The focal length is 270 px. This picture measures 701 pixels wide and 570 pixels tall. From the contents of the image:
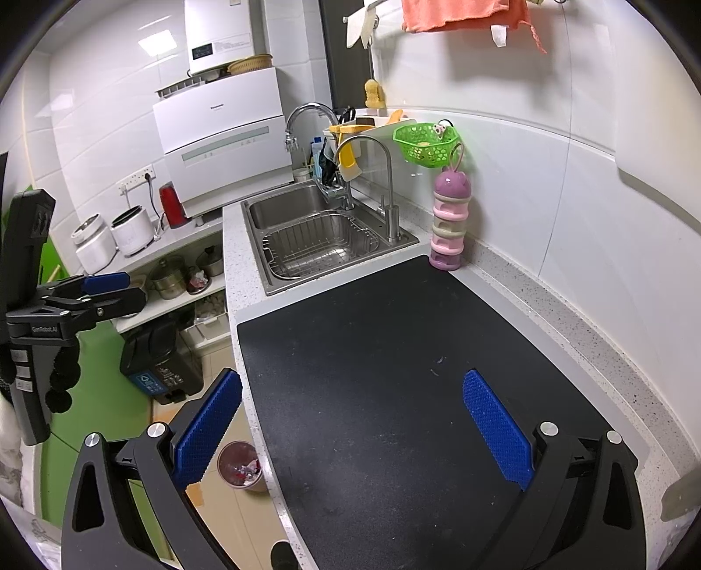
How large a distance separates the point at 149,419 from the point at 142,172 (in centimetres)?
140.5

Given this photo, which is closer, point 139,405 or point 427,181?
point 427,181

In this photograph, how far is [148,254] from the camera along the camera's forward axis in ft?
3.328

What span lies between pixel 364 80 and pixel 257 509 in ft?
5.530

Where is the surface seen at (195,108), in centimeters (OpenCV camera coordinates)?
(-64.5, -77.5, 75.1)

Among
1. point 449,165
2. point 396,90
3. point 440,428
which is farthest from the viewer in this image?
point 396,90

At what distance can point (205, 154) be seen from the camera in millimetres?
887

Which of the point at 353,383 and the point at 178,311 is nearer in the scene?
the point at 353,383

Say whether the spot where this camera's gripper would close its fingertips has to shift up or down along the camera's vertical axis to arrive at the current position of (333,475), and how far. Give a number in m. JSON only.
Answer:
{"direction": "down", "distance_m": 0.185}

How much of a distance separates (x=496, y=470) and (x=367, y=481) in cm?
16.6

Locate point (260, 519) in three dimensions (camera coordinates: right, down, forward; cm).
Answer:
(-39.0, 92.8, 79.4)

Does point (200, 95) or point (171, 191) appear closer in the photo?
point (200, 95)

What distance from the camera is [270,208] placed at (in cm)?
113.1

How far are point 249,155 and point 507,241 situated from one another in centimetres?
104.7

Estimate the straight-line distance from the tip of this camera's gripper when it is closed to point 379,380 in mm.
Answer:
274

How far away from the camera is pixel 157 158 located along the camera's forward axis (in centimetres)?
102.5

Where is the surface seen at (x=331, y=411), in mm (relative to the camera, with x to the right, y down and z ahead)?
(-30, 160, 354)

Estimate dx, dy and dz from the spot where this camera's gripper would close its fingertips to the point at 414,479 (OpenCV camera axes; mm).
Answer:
(73, 185, 139)

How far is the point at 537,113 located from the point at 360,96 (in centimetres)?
68.9

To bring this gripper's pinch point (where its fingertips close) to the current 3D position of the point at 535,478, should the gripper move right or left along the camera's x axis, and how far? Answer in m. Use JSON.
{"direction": "right", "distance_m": 0.045}

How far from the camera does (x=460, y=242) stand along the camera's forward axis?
0.525 meters

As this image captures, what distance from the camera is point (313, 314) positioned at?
0.509 m

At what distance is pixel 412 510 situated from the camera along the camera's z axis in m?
0.237

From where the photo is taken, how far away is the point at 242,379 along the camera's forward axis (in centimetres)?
41.0

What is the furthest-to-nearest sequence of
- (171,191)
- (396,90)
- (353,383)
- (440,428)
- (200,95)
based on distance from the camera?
(171,191) > (200,95) > (396,90) > (353,383) > (440,428)

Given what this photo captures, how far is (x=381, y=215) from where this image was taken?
0.672 metres

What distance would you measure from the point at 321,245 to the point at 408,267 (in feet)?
1.377
